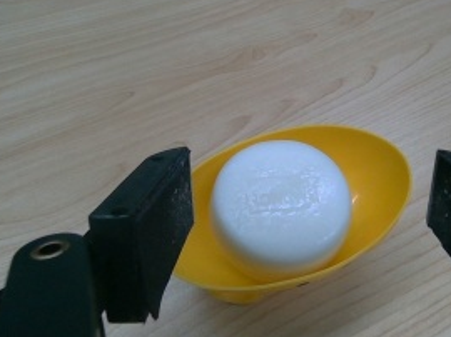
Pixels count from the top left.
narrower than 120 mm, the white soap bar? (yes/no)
Yes

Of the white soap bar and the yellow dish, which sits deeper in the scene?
The yellow dish

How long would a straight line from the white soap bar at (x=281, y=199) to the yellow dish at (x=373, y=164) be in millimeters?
62 mm

